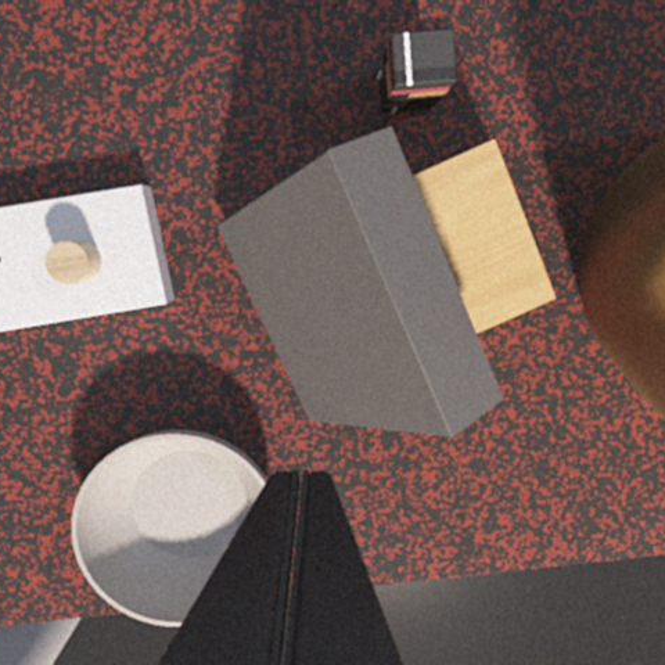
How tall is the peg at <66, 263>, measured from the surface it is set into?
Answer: 16mm
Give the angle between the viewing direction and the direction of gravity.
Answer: 9 degrees
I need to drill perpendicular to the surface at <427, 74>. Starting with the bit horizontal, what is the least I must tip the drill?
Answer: 88 degrees
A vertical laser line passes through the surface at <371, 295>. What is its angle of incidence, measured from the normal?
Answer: 59 degrees
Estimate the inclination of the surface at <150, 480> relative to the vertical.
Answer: 90 degrees
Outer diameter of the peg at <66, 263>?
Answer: 18mm
